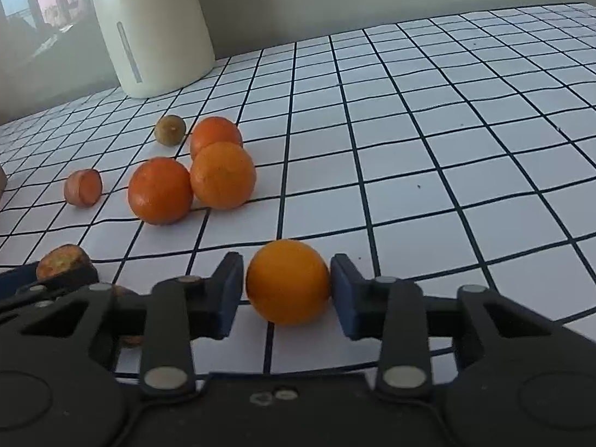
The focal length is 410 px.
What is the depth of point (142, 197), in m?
0.225
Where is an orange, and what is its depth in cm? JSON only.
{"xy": [289, 280], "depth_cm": 12.7}
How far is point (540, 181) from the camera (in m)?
0.191
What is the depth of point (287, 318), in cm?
12.9
